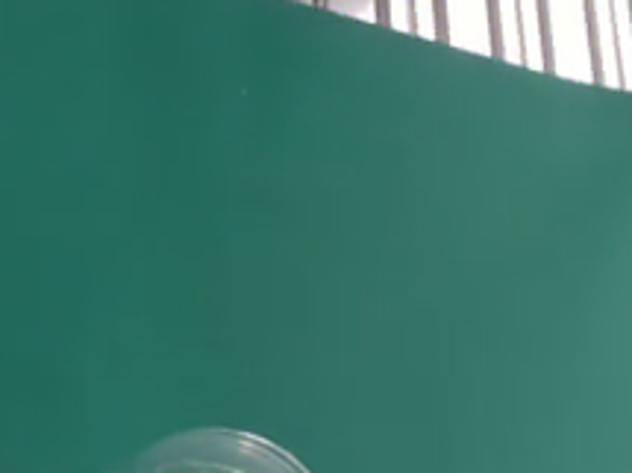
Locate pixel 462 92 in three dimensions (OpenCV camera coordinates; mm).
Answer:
(81, -79, 741)

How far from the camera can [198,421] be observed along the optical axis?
1.808 feet

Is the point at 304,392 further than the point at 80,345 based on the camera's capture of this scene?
Yes

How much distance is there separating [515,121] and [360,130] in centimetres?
12.0

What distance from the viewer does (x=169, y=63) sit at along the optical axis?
2.046ft

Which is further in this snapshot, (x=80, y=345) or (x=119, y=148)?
(x=119, y=148)

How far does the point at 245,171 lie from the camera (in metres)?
0.624

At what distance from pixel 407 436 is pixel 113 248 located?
0.540 feet

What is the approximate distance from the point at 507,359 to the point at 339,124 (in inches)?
5.77

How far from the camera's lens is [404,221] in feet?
2.208

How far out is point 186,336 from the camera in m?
0.566

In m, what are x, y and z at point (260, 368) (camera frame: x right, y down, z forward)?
(-0.025, 0.058, 0.581)

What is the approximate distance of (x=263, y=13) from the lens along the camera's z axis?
674 mm

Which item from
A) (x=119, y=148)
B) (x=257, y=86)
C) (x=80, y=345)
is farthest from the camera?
(x=257, y=86)

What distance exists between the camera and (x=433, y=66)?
0.734 m

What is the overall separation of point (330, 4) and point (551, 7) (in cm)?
18.1

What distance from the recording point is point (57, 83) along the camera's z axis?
582mm

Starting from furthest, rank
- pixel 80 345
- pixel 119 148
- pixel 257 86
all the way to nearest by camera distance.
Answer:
pixel 257 86
pixel 119 148
pixel 80 345

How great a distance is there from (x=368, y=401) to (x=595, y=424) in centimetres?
14.9

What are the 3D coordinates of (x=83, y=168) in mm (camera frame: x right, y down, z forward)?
(-100, -29, 570)

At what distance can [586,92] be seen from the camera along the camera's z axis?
2.648 ft

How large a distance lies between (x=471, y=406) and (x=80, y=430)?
0.699 feet
